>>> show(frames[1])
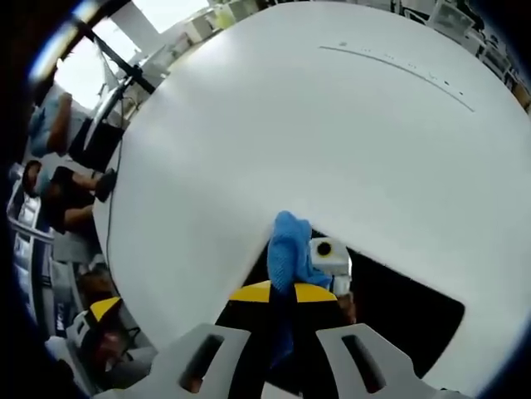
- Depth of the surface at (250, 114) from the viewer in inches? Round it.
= 8
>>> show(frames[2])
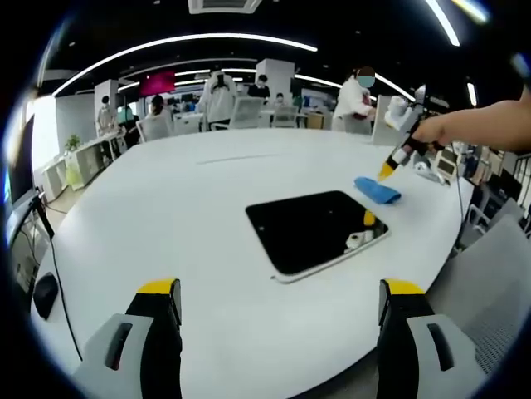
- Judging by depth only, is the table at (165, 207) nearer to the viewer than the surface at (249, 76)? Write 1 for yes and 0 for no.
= 1
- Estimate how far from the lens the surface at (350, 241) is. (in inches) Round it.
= 10
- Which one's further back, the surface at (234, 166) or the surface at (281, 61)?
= surface at (281, 61)
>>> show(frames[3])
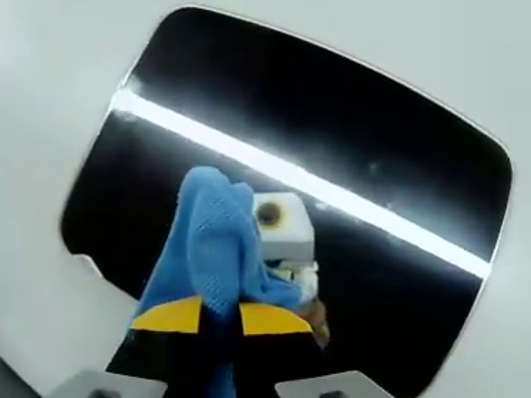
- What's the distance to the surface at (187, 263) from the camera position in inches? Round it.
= 4
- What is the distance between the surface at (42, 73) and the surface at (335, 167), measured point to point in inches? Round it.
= 8
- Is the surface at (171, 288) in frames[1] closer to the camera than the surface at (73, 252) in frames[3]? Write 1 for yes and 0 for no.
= 0
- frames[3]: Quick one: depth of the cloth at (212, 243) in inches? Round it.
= 4
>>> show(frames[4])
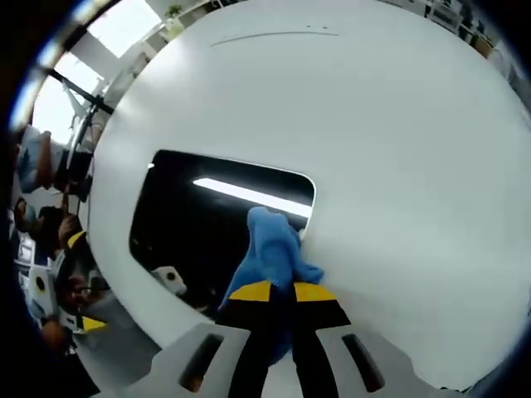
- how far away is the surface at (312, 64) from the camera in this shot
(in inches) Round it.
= 7
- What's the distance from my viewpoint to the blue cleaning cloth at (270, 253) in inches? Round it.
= 4
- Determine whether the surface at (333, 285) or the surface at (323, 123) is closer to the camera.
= surface at (333, 285)
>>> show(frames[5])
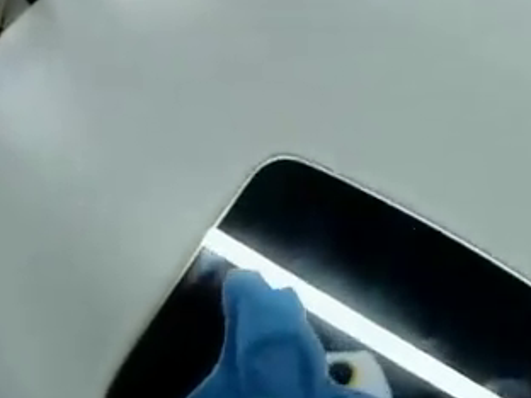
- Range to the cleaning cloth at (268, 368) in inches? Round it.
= 4
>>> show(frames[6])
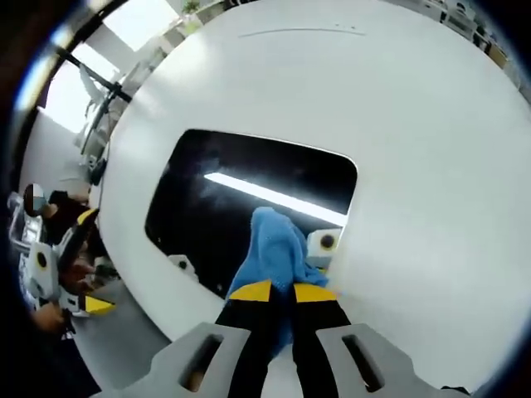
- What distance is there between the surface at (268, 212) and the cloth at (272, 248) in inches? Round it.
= 1
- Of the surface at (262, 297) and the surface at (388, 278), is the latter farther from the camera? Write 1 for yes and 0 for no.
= 1
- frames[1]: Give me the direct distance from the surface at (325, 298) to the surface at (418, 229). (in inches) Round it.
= 4
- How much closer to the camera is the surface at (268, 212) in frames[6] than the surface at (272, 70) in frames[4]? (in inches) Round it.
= 3
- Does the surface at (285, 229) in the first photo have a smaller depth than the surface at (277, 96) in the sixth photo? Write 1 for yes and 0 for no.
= 1
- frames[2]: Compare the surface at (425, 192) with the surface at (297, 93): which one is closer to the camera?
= surface at (425, 192)
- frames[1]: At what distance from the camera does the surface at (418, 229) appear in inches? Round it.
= 5
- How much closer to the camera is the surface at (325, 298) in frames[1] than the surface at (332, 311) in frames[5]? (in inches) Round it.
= 2
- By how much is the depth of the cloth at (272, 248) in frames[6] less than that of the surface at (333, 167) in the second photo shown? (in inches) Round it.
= 17
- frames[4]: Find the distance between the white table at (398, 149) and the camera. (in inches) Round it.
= 5
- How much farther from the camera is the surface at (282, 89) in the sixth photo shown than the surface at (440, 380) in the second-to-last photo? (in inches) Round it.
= 3
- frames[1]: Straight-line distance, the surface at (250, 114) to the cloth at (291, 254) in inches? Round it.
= 7
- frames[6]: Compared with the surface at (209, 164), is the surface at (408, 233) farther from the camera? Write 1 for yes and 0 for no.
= 0
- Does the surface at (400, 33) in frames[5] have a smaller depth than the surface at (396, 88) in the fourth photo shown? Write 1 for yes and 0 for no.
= 0
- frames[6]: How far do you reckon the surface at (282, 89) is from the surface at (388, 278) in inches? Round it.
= 9
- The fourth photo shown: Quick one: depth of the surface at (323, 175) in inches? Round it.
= 6
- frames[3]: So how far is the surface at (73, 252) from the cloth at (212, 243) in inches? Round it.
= 3
